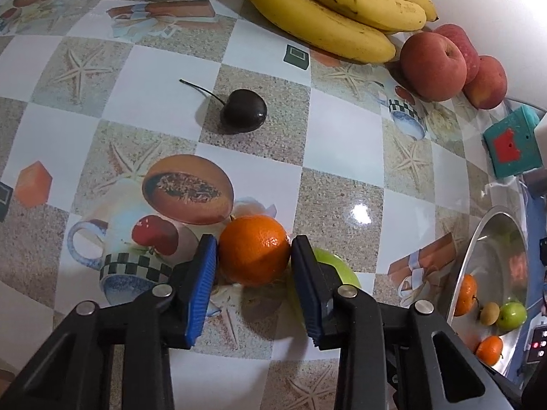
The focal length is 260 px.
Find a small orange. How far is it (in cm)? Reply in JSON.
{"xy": [252, 244], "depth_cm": 11.3}
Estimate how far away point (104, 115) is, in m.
0.142
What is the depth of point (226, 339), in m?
0.123
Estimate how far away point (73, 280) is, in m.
0.112
